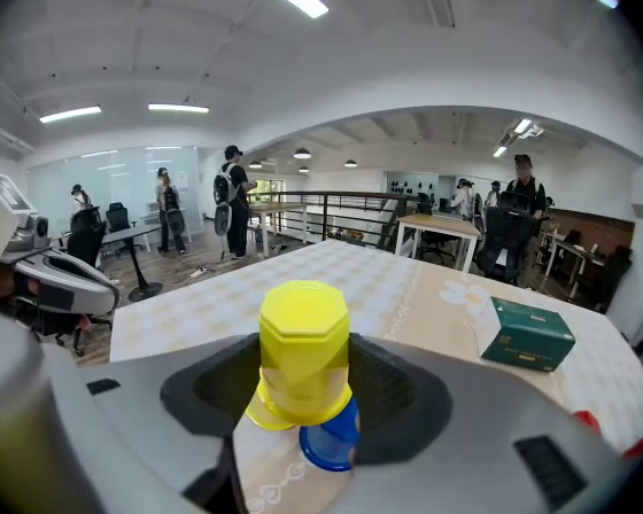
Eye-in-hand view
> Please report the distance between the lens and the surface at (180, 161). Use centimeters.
299.4 centimeters or so.
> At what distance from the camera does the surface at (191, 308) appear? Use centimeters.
Estimated at 28.6 centimeters.
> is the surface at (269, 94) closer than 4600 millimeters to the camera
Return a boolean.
True
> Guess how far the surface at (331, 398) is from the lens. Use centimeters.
Roughly 9.1 centimeters.
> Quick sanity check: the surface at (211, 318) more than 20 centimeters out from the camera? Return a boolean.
True
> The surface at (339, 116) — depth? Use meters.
About 2.046 meters from the camera.
